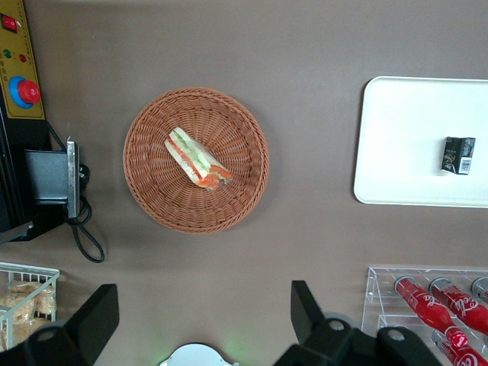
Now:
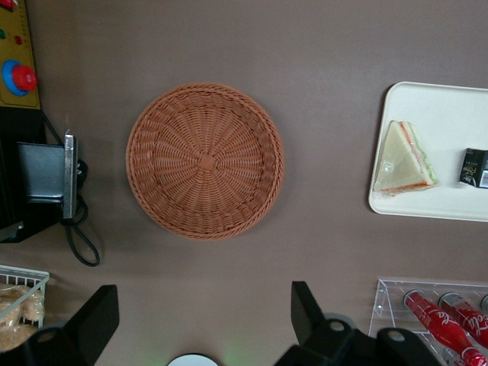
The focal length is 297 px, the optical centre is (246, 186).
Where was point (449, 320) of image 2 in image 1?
[434, 302]
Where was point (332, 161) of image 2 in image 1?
[317, 155]
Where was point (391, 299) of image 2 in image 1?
[382, 285]
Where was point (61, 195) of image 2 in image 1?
[66, 197]
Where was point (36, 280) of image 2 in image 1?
[47, 277]
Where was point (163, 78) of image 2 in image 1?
[154, 85]
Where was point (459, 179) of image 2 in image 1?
[441, 167]
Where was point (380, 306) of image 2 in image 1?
[371, 293]
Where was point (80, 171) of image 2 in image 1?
[83, 175]
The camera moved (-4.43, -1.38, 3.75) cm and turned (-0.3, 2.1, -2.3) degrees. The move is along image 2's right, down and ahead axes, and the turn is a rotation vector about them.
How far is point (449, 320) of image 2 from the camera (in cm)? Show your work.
Match in image 1: (434, 302)
Lens distortion: small
Without the rotation = (434, 302) rotated by (0.3, -2.1, 2.3) degrees = (414, 305)
Parallax in x = 414 - 449 = -35 px
Pixels from centre = 414 - 246 = 168 px
Depth = (focal length * move right - pixels from centre * move ahead) / parallax = (297 * (-4.43) - 168 * 3.75) / (-35) = (-1315.71 - 630) / (-35) = -1945.71 / (-35) = 55.6 cm
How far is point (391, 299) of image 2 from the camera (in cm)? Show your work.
Match in image 1: (382, 285)
Lens distortion: small
Without the rotation = (382, 285) rotated by (0.3, -2.1, 2.3) degrees = (365, 287)
Parallax in x = 365 - 391 = -26 px
Pixels from centre = 365 - 246 = 119 px
Depth = (focal length * move right - pixels from centre * move ahead) / parallax = (297 * (-4.43) - 119 * 3.75) / (-26) = (-1315.71 - 446.25) / (-26) = -1761.96 / (-26) = 67.8 cm
